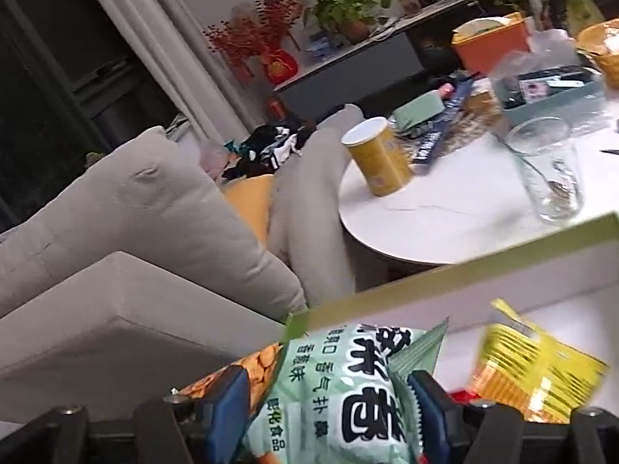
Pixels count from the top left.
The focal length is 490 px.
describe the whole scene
The camera view is tilted, with gripper fingers at the bottom around a green packet and a yellow packet lying in a white-lined box to the right. Behind the box are a grey sofa and a round white table holding a yellow can, a clear glass and a bluish basket of odds and ends. Further back there are curtains, a pile of clothes, and a cabinet with a plant and red decorations.
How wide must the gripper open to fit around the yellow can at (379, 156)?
~8.0 cm
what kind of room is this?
A cluttered living room
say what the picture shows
A gripper holds a green snack packet with Chinese text over an open box, with a sofa and a cluttered table behind it.
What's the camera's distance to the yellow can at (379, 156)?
~79.1 cm
